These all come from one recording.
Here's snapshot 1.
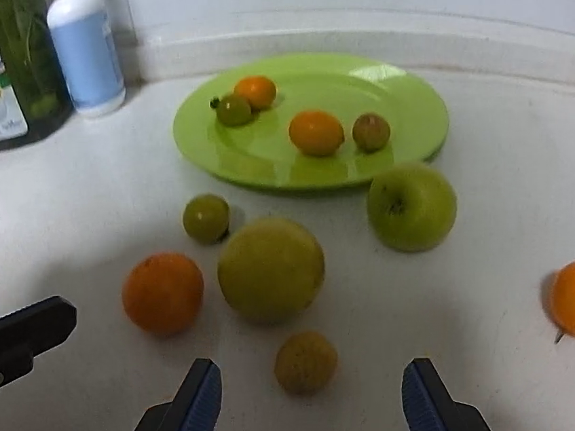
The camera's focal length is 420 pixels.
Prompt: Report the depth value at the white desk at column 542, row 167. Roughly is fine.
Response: 29 centimetres

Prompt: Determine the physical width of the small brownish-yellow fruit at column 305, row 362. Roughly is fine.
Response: 3 centimetres

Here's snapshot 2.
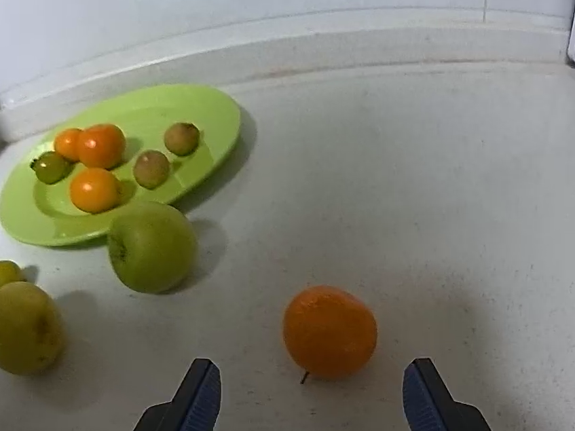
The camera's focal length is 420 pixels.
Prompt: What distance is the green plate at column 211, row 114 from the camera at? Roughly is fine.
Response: 33 centimetres

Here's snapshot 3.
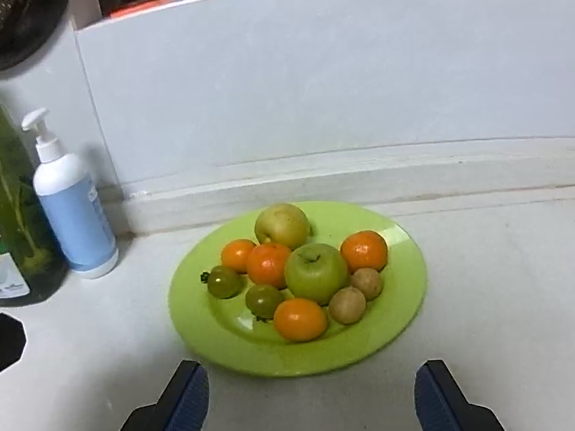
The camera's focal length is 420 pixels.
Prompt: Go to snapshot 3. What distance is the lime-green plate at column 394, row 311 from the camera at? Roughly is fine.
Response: 31 centimetres

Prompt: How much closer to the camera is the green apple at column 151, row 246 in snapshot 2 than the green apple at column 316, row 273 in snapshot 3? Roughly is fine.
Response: 11 centimetres

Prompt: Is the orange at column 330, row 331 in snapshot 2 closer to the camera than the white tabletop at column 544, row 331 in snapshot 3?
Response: Yes

